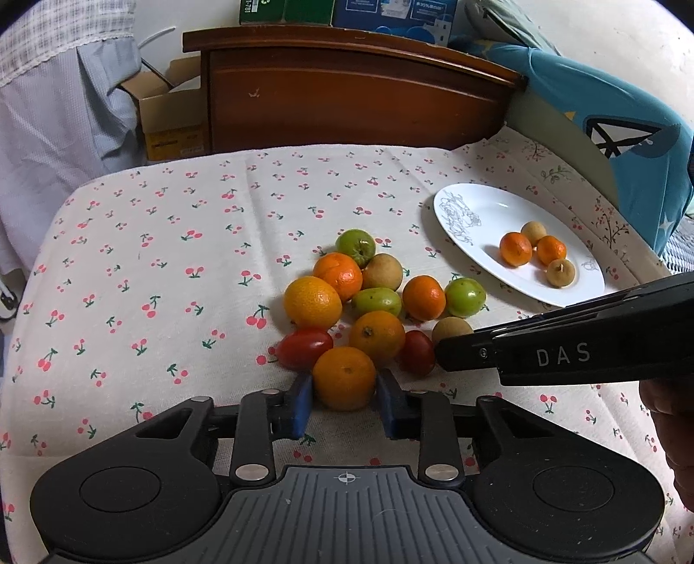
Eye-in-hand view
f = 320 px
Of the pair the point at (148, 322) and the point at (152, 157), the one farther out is the point at (152, 157).
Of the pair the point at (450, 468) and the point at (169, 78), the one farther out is the point at (169, 78).
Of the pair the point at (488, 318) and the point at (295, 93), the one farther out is the point at (295, 93).
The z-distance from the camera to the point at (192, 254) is 23 centimeters.
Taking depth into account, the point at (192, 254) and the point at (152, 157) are 43 centimeters apart.
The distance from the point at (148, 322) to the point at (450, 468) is 19 centimeters.
